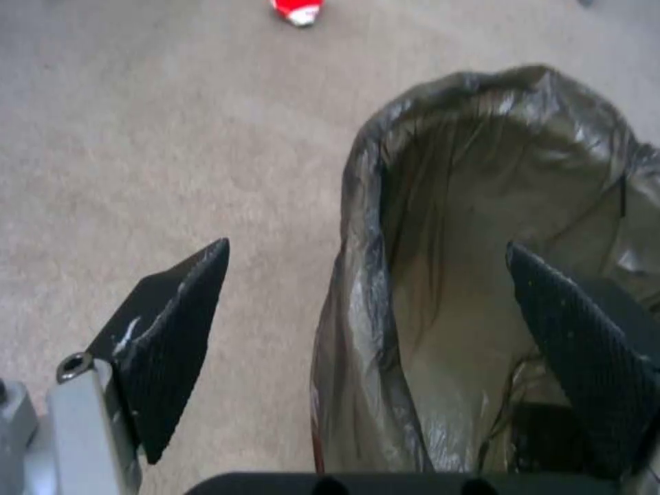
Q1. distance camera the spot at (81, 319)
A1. 341 mm.

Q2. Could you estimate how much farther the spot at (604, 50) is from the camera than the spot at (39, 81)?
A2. 429 mm.

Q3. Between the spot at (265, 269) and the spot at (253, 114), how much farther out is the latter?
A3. 107 mm.

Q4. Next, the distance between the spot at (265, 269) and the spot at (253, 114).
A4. 210 mm.

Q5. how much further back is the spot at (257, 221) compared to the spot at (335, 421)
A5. 260 mm.

